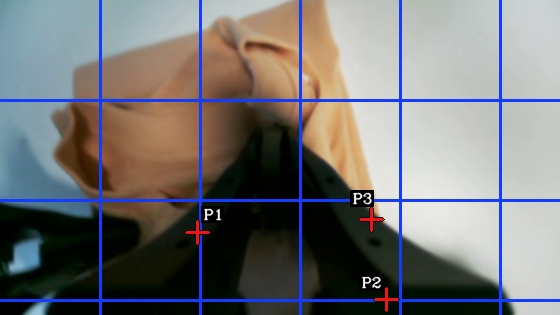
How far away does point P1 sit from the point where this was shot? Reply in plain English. Roughly 6 centimetres.
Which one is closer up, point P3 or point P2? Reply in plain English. Point P2 is nearer.
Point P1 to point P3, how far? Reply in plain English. About 5 centimetres, straight-line.
